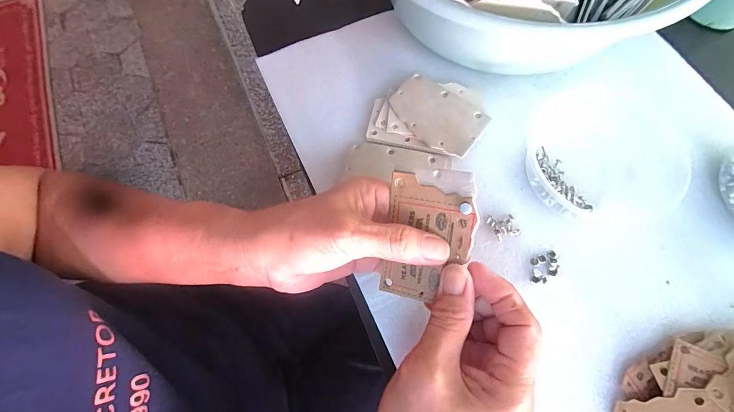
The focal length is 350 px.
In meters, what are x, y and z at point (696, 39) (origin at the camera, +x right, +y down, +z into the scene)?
(0.349, -0.176, 0.373)

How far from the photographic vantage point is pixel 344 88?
0.337m

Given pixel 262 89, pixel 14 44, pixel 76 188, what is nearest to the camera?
pixel 76 188

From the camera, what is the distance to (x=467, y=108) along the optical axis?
31.7cm

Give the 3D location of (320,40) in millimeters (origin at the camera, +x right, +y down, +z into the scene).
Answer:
(-48, -168, 358)

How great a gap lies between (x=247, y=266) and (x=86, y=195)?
154 mm

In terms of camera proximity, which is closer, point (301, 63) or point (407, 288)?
point (407, 288)

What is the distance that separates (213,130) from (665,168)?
1.206 meters

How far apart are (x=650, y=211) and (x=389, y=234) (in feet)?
0.755

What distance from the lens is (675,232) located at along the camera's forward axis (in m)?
0.280

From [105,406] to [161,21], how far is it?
168.8 centimetres

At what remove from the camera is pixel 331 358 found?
1.409 ft

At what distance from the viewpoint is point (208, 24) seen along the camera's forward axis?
1402 millimetres

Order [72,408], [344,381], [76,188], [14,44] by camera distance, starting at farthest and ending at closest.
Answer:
[14,44], [344,381], [76,188], [72,408]

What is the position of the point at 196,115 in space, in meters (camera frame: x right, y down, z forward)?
(-0.597, -0.319, 1.232)

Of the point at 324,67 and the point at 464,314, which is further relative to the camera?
the point at 324,67

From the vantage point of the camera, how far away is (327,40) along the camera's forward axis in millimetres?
360

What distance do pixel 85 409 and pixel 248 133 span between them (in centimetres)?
108.9

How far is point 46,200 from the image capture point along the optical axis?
260mm

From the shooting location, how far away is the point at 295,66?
0.347 metres

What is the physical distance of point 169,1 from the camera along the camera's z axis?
146.6cm

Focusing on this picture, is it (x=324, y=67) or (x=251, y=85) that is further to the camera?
(x=251, y=85)

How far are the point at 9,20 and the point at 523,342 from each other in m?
2.172
